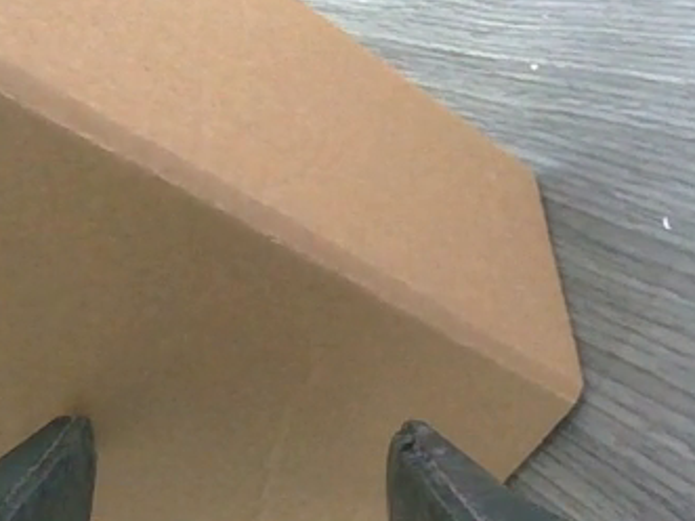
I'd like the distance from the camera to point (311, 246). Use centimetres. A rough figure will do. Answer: About 14 centimetres
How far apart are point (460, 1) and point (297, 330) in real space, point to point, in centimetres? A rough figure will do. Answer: About 17 centimetres
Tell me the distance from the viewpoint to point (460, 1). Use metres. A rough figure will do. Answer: About 0.28 metres
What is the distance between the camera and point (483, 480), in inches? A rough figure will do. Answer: About 4 inches
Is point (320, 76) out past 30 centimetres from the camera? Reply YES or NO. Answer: NO
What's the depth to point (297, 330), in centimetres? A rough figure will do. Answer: About 15 centimetres
